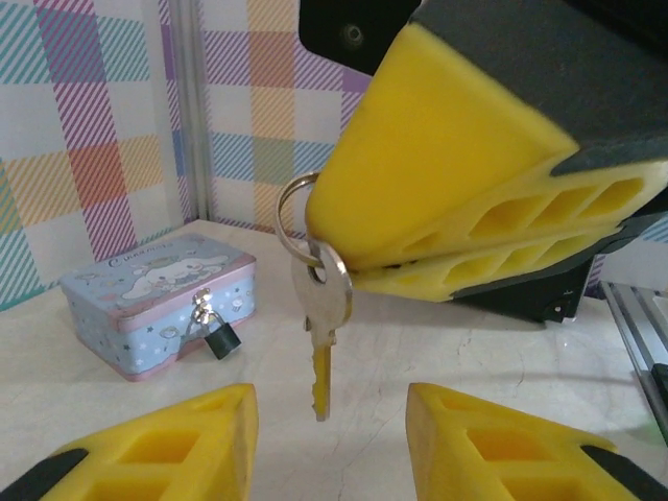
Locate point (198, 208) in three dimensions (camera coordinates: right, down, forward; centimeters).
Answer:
(-26.7, -9.0, 84.4)

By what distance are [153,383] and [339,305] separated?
1.242 ft

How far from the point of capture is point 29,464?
0.310 meters

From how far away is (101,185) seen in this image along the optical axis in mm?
636

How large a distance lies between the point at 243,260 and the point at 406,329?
21.0cm

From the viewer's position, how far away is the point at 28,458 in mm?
314

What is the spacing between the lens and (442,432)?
0.068 m

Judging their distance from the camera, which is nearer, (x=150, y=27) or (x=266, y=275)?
(x=266, y=275)

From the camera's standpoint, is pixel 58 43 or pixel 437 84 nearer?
pixel 437 84

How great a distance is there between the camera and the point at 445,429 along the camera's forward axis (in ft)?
0.225

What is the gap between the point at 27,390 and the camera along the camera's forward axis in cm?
37.8

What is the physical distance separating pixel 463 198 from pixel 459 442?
0.126 feet

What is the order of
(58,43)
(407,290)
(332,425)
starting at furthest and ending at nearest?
(58,43) → (332,425) → (407,290)

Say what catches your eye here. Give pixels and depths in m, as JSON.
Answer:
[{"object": "light-blue cartoon tin", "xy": [126, 313], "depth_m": 0.370}, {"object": "silvery key", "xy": [326, 313], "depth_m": 0.083}, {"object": "small dark padlock", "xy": [220, 337], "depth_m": 0.429}]

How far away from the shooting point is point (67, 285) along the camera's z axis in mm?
410

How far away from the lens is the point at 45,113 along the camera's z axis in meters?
0.538

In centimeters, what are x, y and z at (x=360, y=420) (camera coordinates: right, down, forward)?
(2.9, 15.0, 36.3)

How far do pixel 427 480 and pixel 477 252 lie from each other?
0.044 meters
